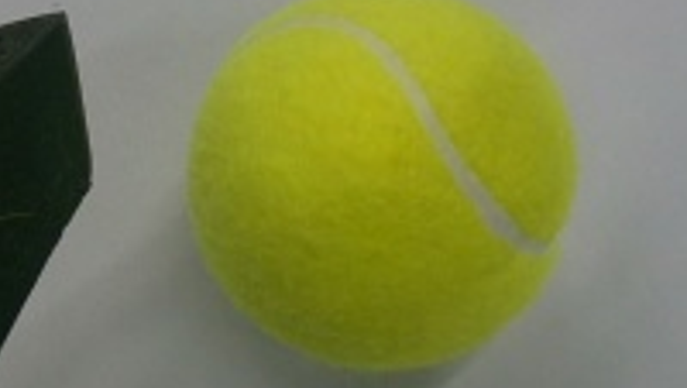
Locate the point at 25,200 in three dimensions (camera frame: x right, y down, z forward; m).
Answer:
(-0.035, 0.001, 0.083)

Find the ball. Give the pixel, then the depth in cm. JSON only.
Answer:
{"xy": [386, 173], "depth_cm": 10.0}

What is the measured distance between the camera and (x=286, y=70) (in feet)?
0.34

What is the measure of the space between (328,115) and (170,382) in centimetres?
7.4

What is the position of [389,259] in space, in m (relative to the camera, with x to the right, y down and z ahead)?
(0.006, 0.009, 0.102)

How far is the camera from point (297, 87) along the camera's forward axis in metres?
0.10

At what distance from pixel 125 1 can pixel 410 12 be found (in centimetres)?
8.1

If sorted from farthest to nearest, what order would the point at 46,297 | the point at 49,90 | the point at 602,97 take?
the point at 602,97 > the point at 46,297 > the point at 49,90

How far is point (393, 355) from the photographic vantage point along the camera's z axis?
113 millimetres

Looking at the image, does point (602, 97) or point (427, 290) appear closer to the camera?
point (427, 290)

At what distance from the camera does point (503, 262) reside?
0.11 metres

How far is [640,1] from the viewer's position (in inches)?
7.07

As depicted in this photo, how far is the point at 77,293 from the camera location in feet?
0.49

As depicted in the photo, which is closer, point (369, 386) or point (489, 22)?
point (489, 22)

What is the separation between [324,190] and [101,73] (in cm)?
8.1

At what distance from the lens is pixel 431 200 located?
101 mm

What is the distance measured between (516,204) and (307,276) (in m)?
0.03

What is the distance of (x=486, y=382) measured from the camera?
0.16 meters
